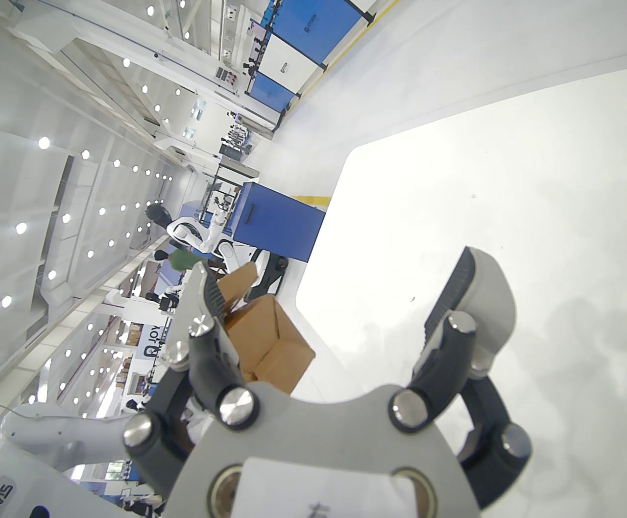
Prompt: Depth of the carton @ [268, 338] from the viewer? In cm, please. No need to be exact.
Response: approximately 22 cm

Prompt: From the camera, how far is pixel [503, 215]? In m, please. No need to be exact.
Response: approximately 0.35 m

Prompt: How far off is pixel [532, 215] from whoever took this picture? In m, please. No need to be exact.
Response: approximately 0.32 m

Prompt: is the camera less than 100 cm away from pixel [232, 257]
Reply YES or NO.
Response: NO

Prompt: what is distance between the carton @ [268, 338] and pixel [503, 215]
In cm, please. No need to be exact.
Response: approximately 37 cm

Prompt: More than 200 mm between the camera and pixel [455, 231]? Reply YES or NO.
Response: YES

